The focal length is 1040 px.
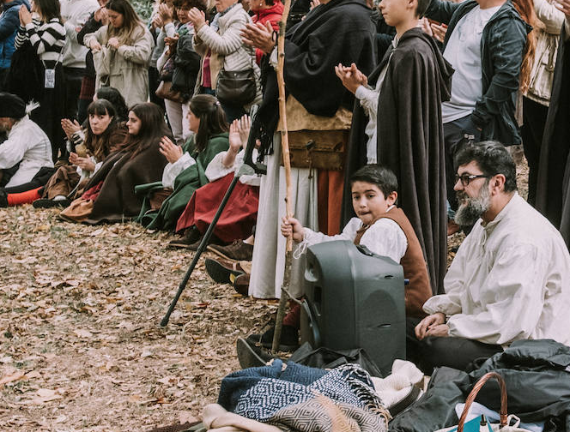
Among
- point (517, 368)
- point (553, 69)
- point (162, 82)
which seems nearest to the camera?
point (517, 368)

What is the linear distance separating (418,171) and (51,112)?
21.6 feet

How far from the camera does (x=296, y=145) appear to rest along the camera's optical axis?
5692 millimetres

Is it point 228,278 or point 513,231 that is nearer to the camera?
point 513,231

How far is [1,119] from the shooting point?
10.0 meters

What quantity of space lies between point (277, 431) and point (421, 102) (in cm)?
218

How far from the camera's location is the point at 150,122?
9.08 m

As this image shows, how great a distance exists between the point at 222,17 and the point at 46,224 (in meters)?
2.30

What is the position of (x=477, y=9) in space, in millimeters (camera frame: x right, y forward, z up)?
(1191, 6311, 1287)

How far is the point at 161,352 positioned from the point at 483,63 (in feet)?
8.34

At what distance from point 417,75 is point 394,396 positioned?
1.75 meters

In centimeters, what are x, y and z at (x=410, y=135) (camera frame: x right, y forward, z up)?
(64, 524, 41)

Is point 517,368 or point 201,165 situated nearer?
point 517,368

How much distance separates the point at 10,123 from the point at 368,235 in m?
5.99

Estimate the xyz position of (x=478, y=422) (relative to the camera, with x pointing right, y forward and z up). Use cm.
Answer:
(67, 357, -72)

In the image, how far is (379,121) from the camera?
528 cm

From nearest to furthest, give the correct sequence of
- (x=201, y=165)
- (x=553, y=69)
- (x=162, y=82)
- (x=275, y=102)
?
(x=275, y=102) → (x=553, y=69) → (x=201, y=165) → (x=162, y=82)

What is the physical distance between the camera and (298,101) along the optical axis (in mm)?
5641

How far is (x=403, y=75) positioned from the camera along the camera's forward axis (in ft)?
17.1

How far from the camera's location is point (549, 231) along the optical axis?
454 cm

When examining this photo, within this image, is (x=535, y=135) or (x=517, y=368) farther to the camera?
(x=535, y=135)

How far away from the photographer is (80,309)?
660cm

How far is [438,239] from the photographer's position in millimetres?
5457
